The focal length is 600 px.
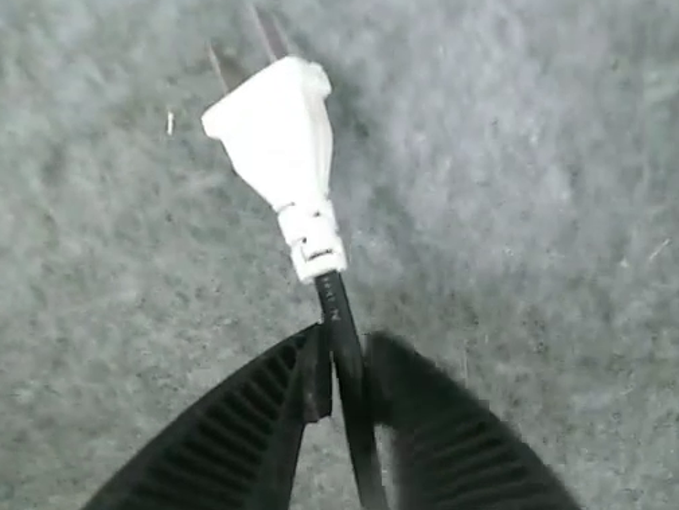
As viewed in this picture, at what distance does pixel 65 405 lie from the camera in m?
0.15

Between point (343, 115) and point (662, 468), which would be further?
point (662, 468)

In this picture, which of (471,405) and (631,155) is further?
(631,155)

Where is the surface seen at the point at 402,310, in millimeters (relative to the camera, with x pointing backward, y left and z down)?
(-153, -16, 14)

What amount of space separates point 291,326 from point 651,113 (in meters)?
0.10

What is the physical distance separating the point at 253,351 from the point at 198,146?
5.3 cm

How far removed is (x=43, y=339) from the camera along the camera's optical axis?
146 mm

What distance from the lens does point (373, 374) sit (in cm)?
12.0

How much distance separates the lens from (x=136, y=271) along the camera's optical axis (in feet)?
0.47

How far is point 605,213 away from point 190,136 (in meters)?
0.10

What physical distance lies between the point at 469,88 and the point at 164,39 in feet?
0.21

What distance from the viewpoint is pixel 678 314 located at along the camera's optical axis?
0.16 m

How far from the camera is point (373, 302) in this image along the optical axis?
0.15 m

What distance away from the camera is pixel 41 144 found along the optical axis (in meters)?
0.13

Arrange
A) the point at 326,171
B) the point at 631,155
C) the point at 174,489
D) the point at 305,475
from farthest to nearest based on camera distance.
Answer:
the point at 305,475
the point at 631,155
the point at 326,171
the point at 174,489

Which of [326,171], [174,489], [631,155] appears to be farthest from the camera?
[631,155]

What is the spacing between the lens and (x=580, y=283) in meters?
0.15

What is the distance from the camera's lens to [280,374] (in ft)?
0.37

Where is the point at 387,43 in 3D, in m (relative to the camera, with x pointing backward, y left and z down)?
(-0.128, -0.010, -0.045)

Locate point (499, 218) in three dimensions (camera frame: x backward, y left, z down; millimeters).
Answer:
(-145, -39, -9)

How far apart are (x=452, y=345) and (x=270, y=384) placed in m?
0.06

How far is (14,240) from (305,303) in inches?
2.58

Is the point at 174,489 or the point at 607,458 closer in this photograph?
the point at 174,489
